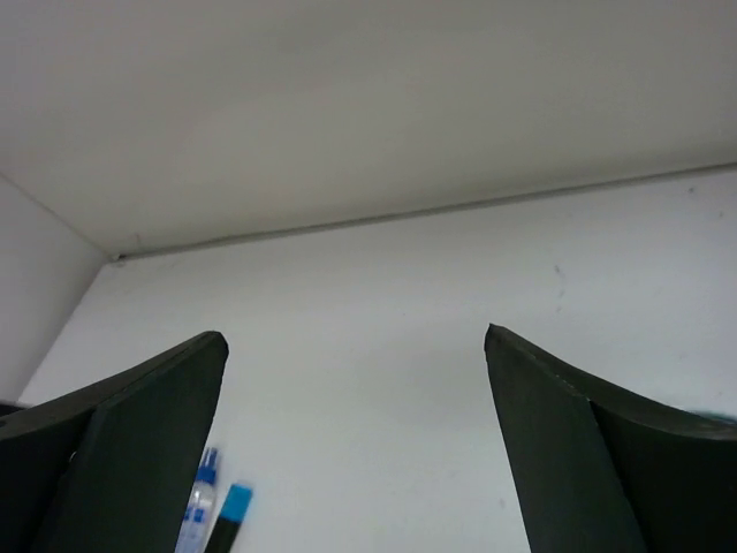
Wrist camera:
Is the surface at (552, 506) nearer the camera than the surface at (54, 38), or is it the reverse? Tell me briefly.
The closer one is the surface at (552, 506).
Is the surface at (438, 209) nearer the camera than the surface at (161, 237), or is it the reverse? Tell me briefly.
The closer one is the surface at (438, 209).
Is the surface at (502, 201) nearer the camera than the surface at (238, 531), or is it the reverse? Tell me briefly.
The closer one is the surface at (238, 531).
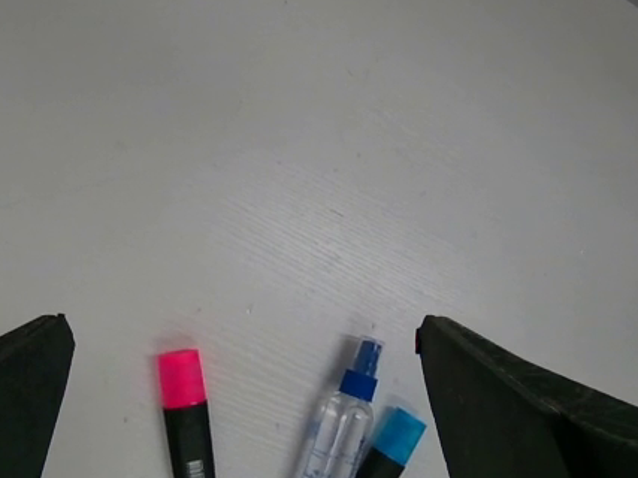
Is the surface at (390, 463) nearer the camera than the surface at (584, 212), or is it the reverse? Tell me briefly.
The closer one is the surface at (390, 463).
